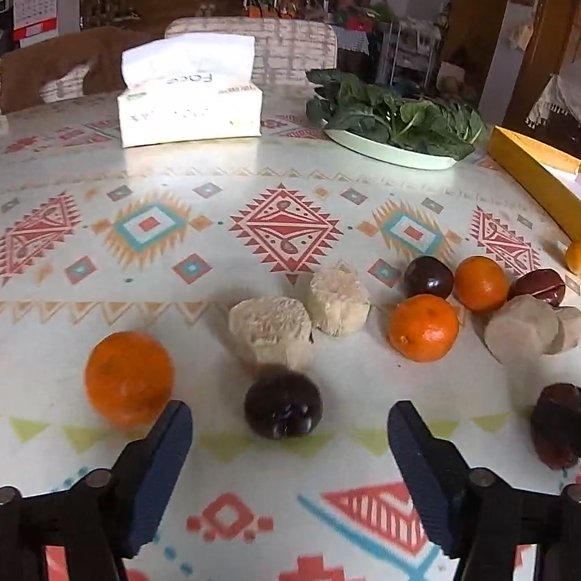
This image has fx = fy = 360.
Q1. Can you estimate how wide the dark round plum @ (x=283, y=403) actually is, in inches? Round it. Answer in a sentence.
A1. It's about 1 inch across.

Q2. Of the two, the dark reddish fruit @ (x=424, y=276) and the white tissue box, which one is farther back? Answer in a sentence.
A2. The white tissue box is deeper.

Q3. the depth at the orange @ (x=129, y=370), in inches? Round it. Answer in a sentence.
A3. The depth is 5 inches.

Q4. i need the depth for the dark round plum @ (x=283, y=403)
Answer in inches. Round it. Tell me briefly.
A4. Depth: 5 inches.

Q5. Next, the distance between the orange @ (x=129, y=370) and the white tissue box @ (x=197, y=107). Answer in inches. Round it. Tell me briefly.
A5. About 11 inches apart.

